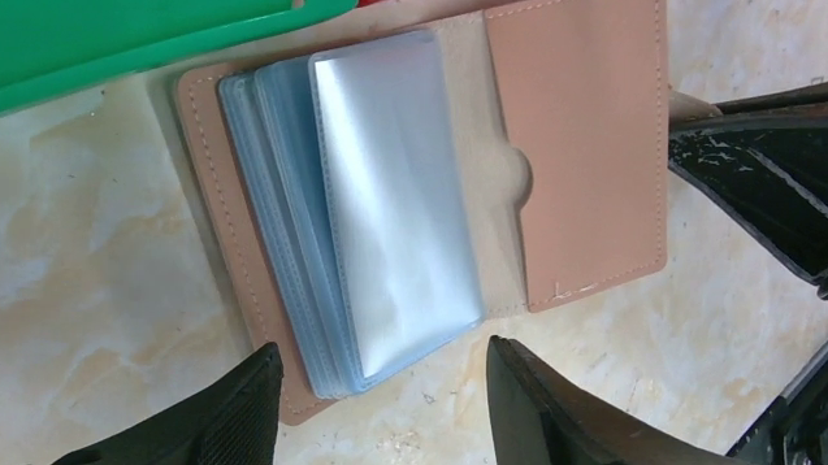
(1) The gripper must shift which way to line up with the card holder at (554, 59), left or right?
Solution: right
(2) In gripper-forward terms, how far away is the card holder at (554, 59) from the tips? No need to be exact.
Solution: 9 centimeters
